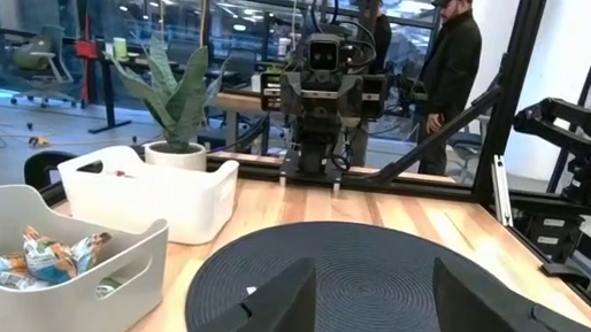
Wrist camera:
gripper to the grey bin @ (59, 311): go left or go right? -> left
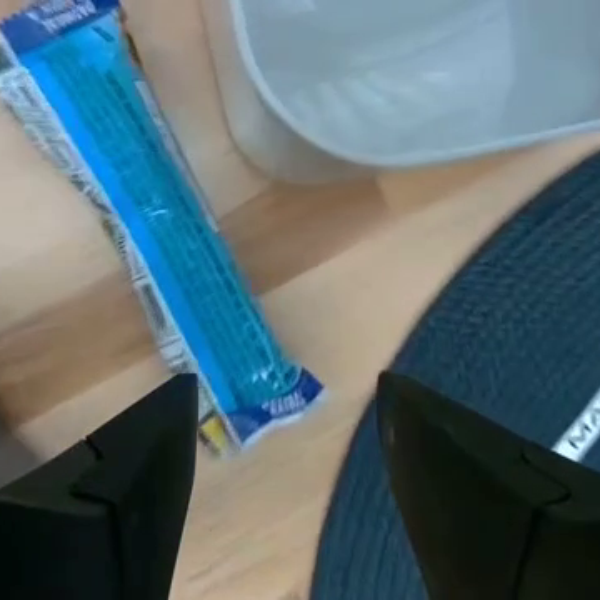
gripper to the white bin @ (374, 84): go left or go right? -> right
